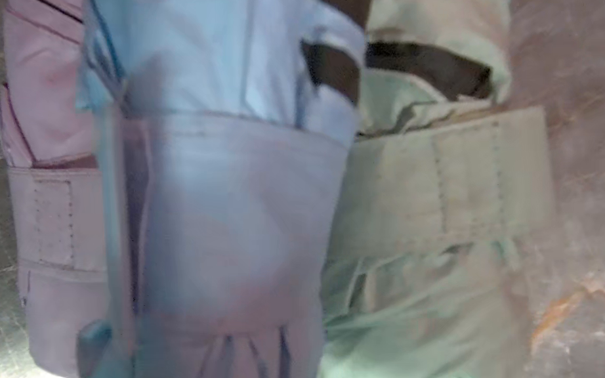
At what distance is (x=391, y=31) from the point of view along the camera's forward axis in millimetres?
125

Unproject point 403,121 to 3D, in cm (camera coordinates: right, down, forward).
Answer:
(2.4, -1.6, 12.6)

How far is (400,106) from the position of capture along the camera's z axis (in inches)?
4.93

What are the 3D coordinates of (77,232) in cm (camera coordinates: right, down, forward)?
(-6.6, 1.2, 11.8)

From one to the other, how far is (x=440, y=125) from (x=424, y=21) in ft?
0.08

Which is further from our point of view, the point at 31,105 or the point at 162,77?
the point at 31,105

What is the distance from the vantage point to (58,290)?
12.0 cm

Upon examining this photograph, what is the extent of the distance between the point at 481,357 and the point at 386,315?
27 mm

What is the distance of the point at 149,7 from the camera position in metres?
0.07

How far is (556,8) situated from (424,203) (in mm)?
102

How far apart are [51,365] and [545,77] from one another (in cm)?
19.6

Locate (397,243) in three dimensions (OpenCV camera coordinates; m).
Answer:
(0.024, 0.014, 0.128)

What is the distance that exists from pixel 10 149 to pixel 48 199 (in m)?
0.02

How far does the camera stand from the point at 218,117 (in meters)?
0.07

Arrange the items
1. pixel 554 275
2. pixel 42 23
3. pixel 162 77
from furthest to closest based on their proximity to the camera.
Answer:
pixel 554 275
pixel 42 23
pixel 162 77

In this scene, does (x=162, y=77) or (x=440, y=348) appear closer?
(x=162, y=77)

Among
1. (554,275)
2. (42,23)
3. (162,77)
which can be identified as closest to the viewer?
(162,77)

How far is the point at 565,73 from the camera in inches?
7.43

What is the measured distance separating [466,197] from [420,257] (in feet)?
0.06

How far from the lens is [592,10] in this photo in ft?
0.62

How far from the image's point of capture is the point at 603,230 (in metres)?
0.20

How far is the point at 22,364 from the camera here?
5.93 inches

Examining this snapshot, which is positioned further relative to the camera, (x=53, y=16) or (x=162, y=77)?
(x=53, y=16)
